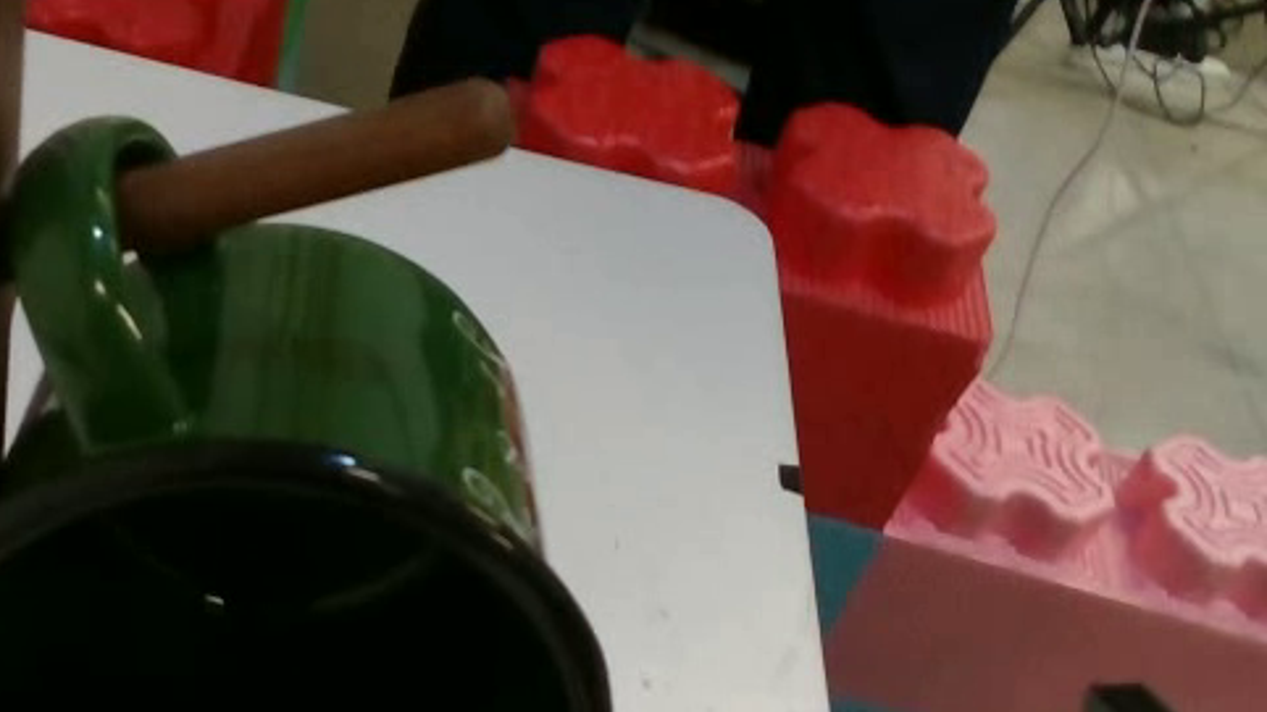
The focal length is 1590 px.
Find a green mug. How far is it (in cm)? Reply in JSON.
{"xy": [253, 589], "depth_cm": 25.9}
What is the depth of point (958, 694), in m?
1.109
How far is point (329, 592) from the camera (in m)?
0.259
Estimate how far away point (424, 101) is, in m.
0.185
